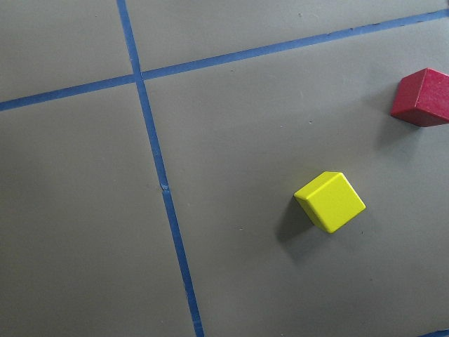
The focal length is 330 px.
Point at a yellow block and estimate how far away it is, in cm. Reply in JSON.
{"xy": [330, 200], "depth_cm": 34.9}
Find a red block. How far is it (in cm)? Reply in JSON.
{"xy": [421, 101], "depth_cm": 35.7}
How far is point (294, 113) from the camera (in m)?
0.39
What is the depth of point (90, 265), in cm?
37.9
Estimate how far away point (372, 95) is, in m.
0.40
